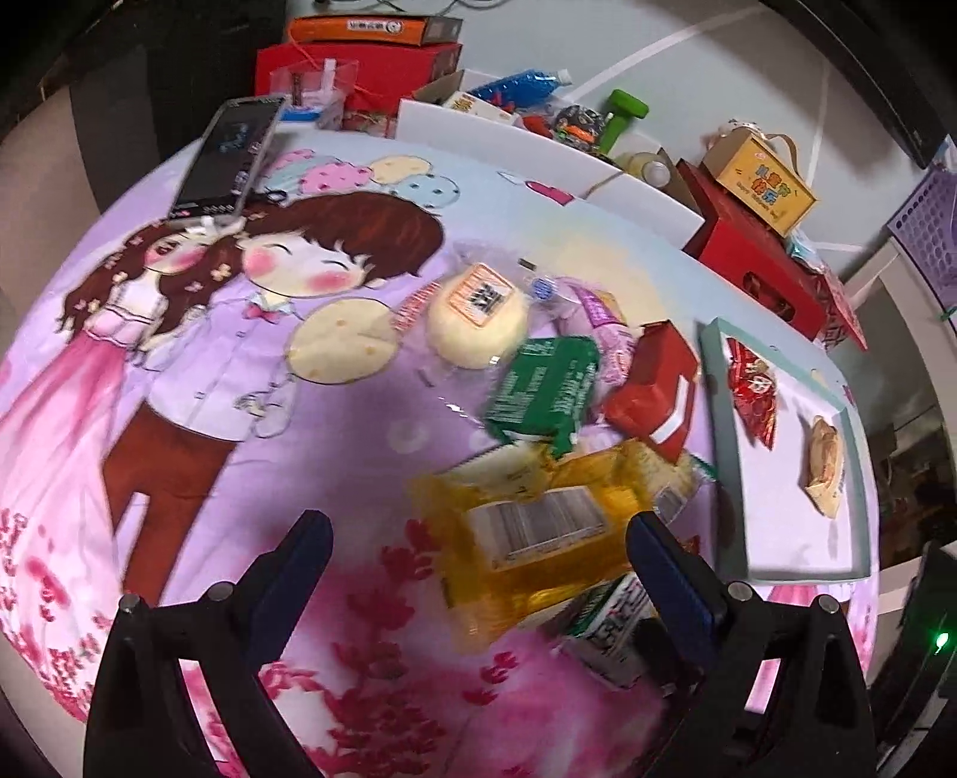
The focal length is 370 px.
Question: To reach the red box near (735, 244), which way would the green packet near (539, 401) need to slide across the image, right or left?
[A] right [B] left
Answer: [A] right

Question: width of the green packet near (539, 401) more than 6.4 centimetres?
[A] No [B] Yes
Answer: [A] No

Question: Imagine sliding the green packet near (539, 401) to where the red snack packet near (752, 387) is: how far left/right, up/down and forward/back does it go, by the camera's axes?
[A] right 18.9 centimetres, up 1.4 centimetres and forward 5.3 centimetres [B] left 18.9 centimetres, up 1.4 centimetres and forward 5.3 centimetres
Answer: [A] right 18.9 centimetres, up 1.4 centimetres and forward 5.3 centimetres

